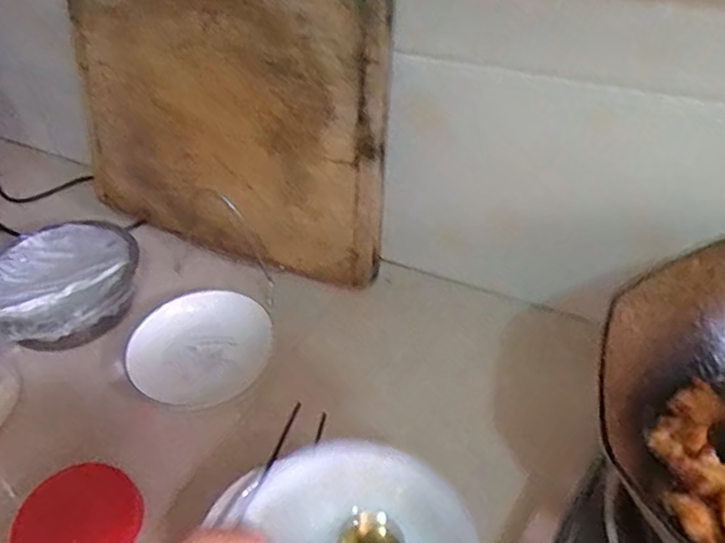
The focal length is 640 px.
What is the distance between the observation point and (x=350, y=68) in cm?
64.4

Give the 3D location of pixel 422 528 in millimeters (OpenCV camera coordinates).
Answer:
(37, 159, 397)

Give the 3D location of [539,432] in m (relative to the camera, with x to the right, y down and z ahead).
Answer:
(0.194, 0.177, 0.707)

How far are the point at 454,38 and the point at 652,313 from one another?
1.243 feet

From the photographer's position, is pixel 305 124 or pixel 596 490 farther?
pixel 305 124

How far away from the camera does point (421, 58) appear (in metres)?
0.717

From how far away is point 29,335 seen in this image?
75.5 cm

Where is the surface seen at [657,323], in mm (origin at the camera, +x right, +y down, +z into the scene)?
(231, 41, 505)

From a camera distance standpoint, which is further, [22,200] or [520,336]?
[22,200]

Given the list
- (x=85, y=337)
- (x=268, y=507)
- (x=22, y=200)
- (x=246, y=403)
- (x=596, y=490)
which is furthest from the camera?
(x=22, y=200)

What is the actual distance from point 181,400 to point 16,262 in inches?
13.05

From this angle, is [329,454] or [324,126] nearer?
[329,454]

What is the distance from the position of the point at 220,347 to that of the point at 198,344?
29 millimetres

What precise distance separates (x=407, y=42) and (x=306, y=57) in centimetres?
11.9

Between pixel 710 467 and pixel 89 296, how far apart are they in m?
0.680

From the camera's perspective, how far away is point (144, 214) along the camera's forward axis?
954 millimetres

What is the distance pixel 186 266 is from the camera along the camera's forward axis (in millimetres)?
907

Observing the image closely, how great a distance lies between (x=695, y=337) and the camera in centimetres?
52.1

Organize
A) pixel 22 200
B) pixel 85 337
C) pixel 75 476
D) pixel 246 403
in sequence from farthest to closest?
pixel 22 200 → pixel 85 337 → pixel 246 403 → pixel 75 476

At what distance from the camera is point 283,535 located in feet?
1.273

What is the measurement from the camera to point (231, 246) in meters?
0.863

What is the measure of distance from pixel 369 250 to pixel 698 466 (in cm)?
40.3

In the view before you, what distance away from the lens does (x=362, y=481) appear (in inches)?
16.02
